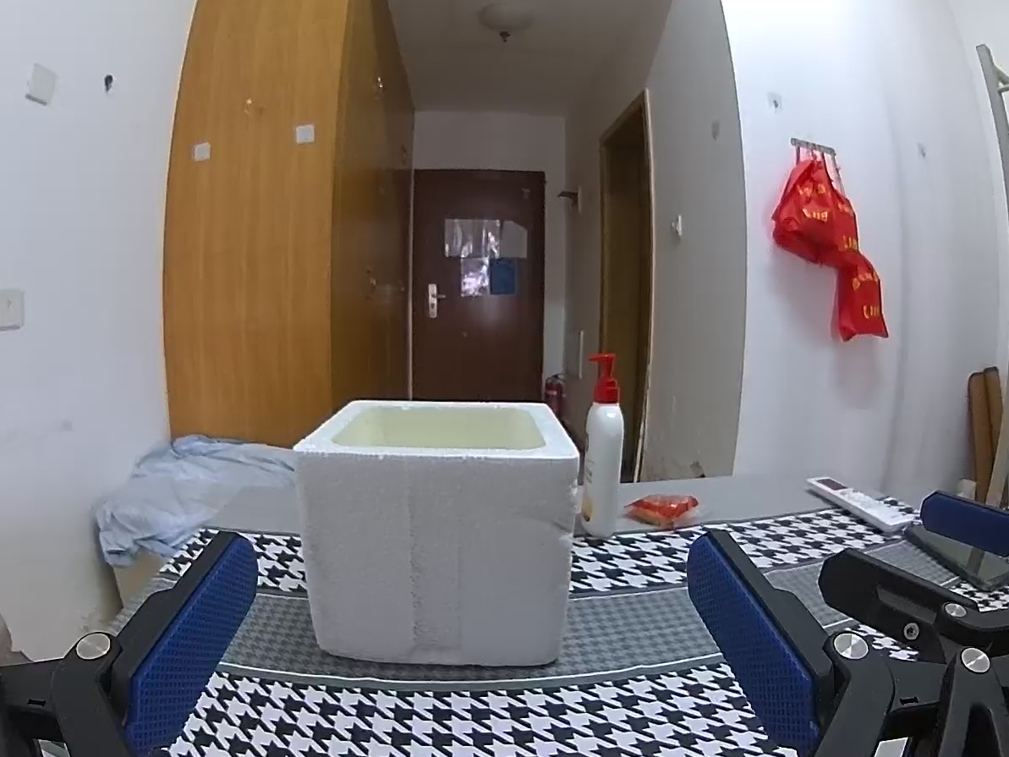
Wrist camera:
What distance separates the white foam box from the camera? Roughly is fine.
Answer:
32 centimeters
Who's closer to the camera, the houndstooth cloth at (x=468, y=750) or the crumpled pale blue cloth at (x=189, y=492)?
Answer:
the houndstooth cloth
Determine the physical width of the white foam box. Roughly is fine.
Answer:
17 centimeters
Now find how far the white foam box at (x=440, y=534) is from the crumpled pale blue cloth at (x=189, y=492). Roughly is fine.
Answer:
118 centimeters
